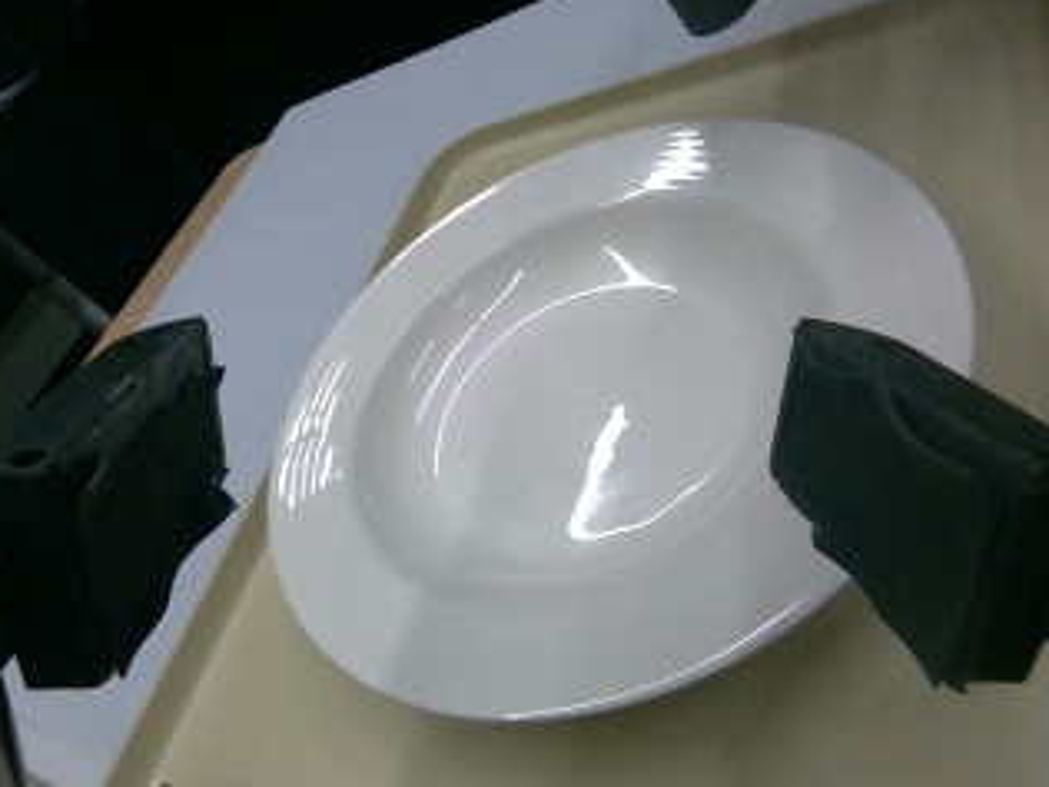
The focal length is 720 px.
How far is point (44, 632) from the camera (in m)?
0.072
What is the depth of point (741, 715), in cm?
16.3
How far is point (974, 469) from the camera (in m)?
0.068
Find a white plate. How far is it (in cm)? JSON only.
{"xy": [542, 549], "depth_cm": 21.5}
